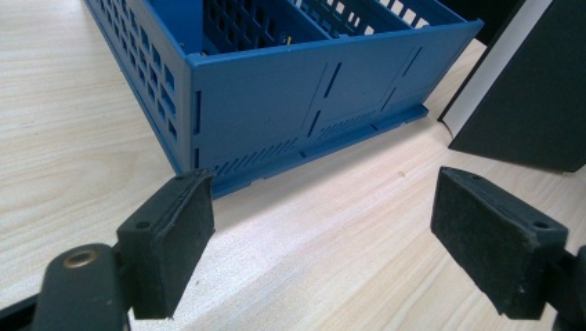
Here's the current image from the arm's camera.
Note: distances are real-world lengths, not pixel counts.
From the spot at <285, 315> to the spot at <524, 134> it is twenty-seven centimetres.
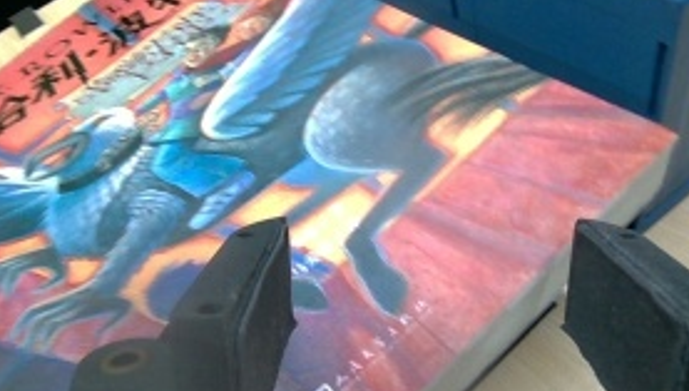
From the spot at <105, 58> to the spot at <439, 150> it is sixteen centimetres.
